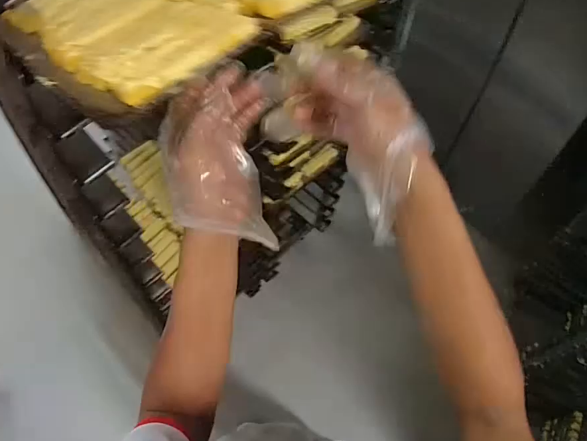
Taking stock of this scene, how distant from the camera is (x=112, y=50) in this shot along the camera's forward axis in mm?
303

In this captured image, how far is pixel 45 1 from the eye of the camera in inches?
14.48

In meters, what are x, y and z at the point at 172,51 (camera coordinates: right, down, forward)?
(-0.098, -0.138, 0.304)

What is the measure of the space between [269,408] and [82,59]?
173.1 cm

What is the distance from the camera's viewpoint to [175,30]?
320mm

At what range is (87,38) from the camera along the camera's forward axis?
1.040 ft

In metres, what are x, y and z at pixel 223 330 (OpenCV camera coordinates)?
(-0.069, 0.109, 0.392)

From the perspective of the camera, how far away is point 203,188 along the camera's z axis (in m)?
0.320

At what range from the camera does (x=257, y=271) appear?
1342 millimetres

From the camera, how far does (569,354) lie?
1.041m

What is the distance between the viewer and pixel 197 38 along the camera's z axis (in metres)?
0.314

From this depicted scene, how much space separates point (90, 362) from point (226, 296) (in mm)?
1552

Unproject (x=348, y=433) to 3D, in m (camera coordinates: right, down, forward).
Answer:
(0.264, 0.981, 1.701)

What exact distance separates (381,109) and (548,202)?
147.8 centimetres

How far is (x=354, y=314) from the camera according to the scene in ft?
7.458
